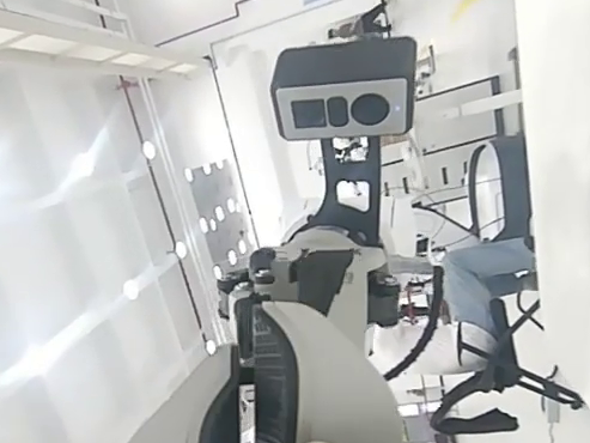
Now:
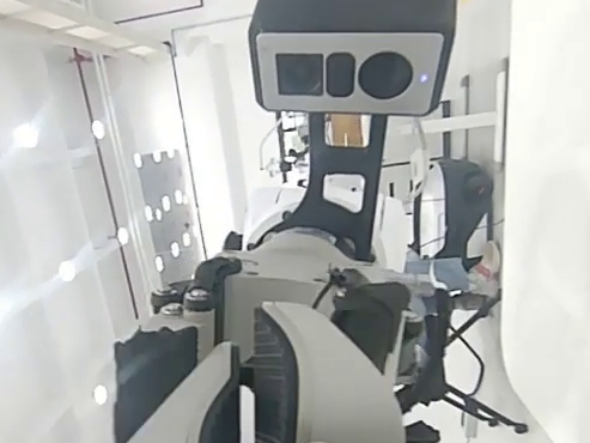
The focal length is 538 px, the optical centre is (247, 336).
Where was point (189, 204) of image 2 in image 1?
[242, 211]
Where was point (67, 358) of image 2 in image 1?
[137, 372]
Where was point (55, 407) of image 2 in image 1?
[130, 420]
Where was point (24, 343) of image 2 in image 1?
[96, 361]
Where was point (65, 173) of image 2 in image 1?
[121, 195]
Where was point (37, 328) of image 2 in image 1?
[107, 346]
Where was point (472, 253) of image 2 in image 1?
[534, 230]
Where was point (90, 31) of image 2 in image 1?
[133, 58]
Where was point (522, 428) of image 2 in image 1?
out of view
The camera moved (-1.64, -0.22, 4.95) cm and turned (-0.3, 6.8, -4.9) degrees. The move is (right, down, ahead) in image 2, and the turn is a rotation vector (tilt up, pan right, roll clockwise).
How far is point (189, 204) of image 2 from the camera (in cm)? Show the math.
Match in image 1: (242, 211)
Lens distortion: small
With the camera's turn undone = (242, 211) rotated by (0.3, -6.8, 4.9) degrees = (189, 204)
Parallax in x = 189 - 189 = 0 px, too small to triangulate
Depth: about 709.6 cm
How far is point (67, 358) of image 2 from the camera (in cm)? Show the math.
Match in image 1: (137, 372)
Lens distortion: small
With the camera's turn undone = (137, 372) rotated by (0.3, -6.8, 4.9) degrees = (66, 358)
Parallax in x = 66 - 67 = -1 px, too small to triangulate
Depth: about 633.8 cm
